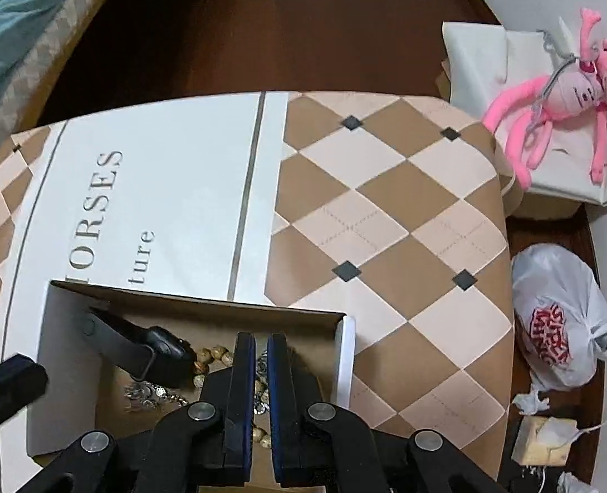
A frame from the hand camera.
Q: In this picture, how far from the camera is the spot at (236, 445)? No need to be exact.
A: ~3 inches
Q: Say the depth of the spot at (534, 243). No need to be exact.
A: ~26 inches
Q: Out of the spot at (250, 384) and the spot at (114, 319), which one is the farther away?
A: the spot at (114, 319)
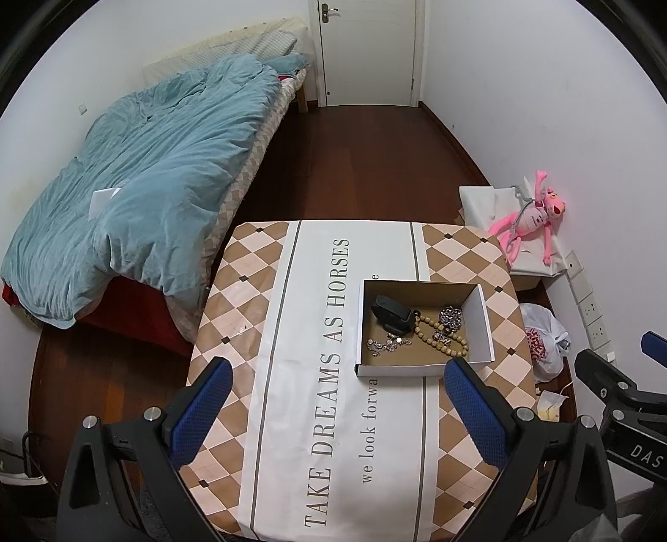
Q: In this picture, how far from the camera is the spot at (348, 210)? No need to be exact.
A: ~47 inches
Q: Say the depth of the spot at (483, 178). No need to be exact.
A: ~48 inches
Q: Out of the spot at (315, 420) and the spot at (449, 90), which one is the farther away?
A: the spot at (449, 90)
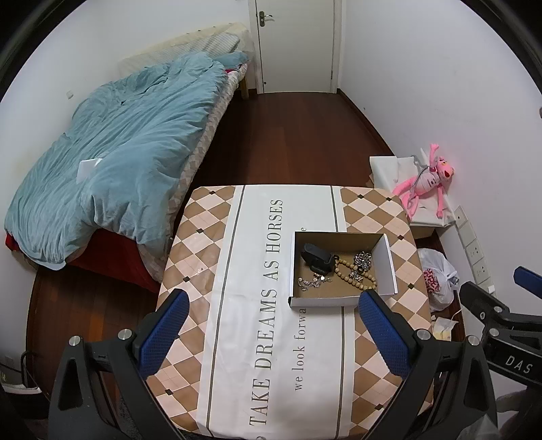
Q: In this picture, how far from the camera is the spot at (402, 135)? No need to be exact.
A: ~40 inches
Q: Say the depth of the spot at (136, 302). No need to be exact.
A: ~32 inches
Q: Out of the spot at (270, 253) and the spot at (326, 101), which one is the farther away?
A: the spot at (326, 101)
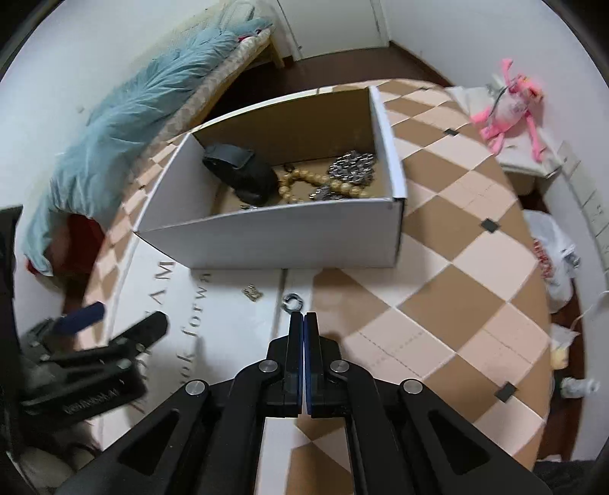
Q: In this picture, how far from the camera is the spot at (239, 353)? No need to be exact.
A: ~6 inches
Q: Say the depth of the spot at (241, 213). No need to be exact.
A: ~4 inches
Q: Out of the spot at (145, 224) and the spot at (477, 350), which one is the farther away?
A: the spot at (145, 224)
